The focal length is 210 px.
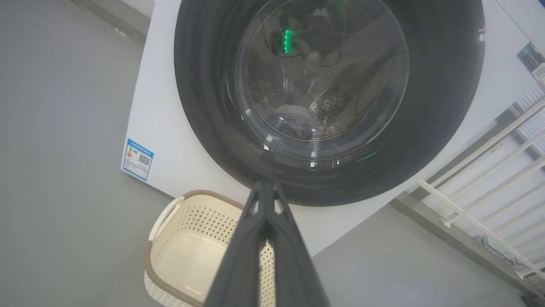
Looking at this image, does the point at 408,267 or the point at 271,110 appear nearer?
the point at 271,110

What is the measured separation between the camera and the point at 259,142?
426 mm

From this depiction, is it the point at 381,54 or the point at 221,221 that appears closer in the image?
the point at 381,54

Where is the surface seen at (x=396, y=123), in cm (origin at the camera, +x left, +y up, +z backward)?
(-21.6, 7.2, -36.5)

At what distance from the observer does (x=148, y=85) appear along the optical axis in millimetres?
403

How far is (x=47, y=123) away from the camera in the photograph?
0.52 m

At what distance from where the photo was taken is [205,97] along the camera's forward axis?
1.227ft

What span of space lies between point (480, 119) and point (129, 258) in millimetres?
737

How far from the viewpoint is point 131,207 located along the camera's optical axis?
1.663ft

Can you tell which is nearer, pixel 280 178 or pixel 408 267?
pixel 280 178

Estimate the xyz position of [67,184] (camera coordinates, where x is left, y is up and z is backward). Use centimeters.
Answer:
(48.1, -4.7, -45.7)

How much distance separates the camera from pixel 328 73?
14.31 inches

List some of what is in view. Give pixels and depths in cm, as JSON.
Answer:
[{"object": "white railing", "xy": [463, 212], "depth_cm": 150.7}]

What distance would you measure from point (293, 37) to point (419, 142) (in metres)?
0.28

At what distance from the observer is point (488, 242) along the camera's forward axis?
1559mm

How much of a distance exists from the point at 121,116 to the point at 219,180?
0.47 metres

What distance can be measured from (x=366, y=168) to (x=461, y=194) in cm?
157.9

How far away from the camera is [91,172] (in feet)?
1.66
